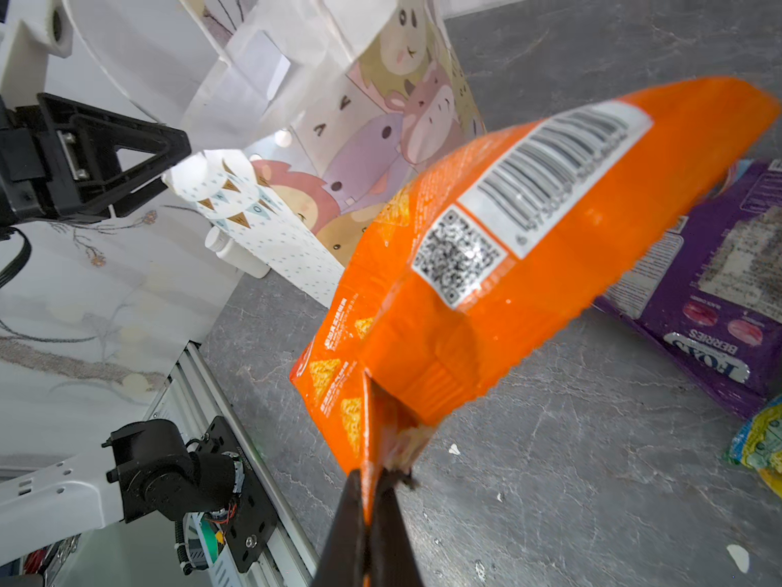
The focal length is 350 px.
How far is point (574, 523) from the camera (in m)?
0.25
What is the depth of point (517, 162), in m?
0.08
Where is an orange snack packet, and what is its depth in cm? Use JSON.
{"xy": [495, 247], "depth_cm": 7.6}
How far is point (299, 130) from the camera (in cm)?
15.5
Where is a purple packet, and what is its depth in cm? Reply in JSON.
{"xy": [716, 294], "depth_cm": 22.4}
